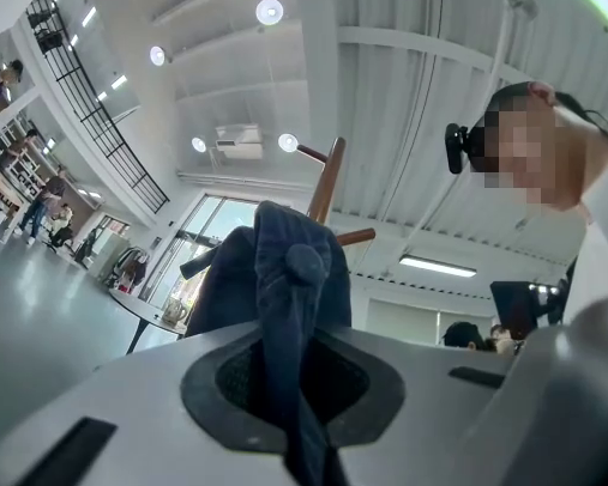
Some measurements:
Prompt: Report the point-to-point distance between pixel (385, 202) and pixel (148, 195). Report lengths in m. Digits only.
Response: 6.86

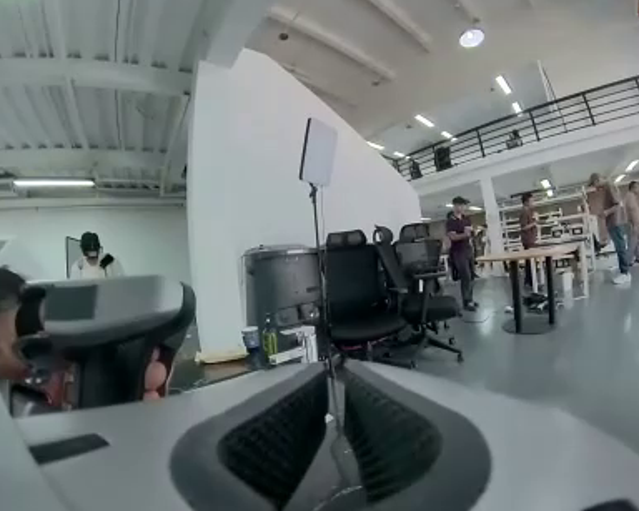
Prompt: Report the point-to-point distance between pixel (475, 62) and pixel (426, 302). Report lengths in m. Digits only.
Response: 7.11

